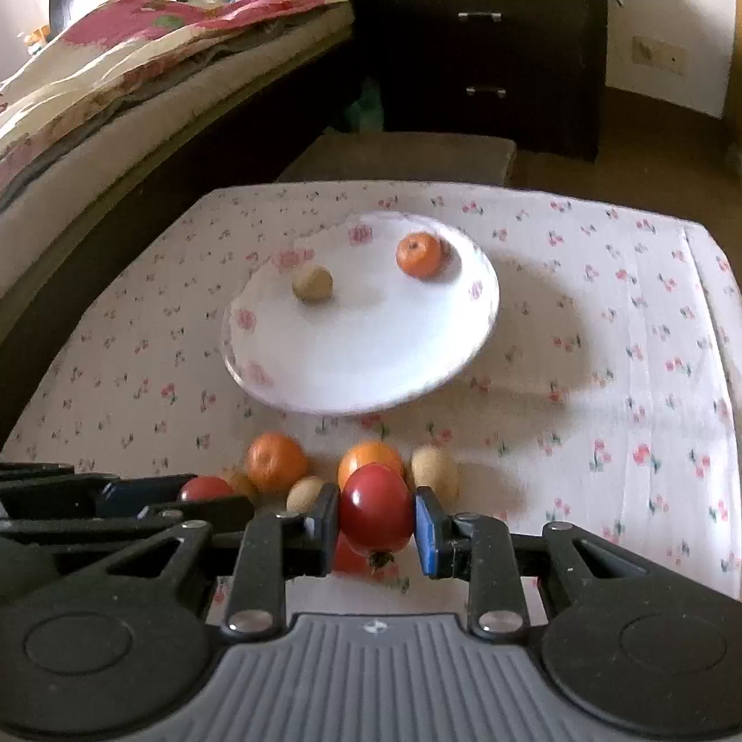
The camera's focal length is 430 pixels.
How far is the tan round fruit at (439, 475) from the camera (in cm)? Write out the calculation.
True size ≈ 2.8 cm
Edge pixels: (411, 458), (458, 488)
Size in pixels = √((458 - 411)² + (488 - 458)²) = 56 px
Depth = focal length · true size / size in pixels = 430 · 2.8 / 56 = 21.5 cm
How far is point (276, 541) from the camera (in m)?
0.084
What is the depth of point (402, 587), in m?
0.199
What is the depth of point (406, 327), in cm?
28.3
